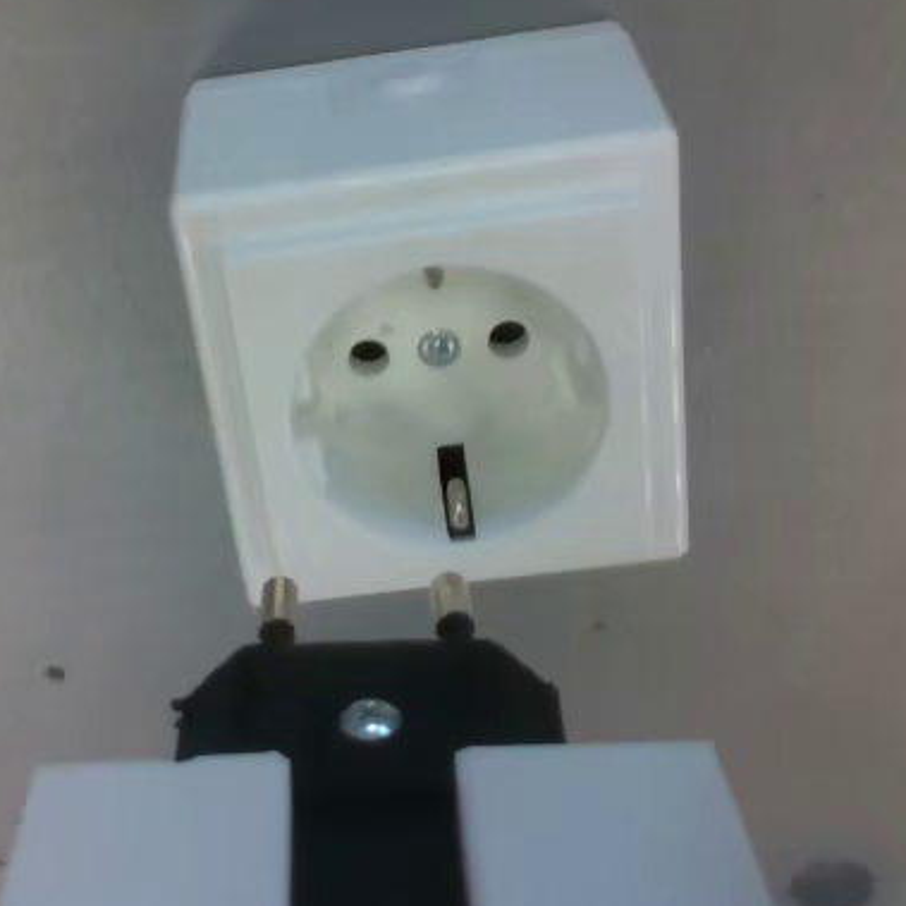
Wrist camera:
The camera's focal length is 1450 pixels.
Teleop here, how wide is the white socket @ (431,235) so I can set the jaws?
Answer: 0.058 m
Where along the depth axis is the white socket @ (431,235), counting from the camera?
Answer: 0.172 m
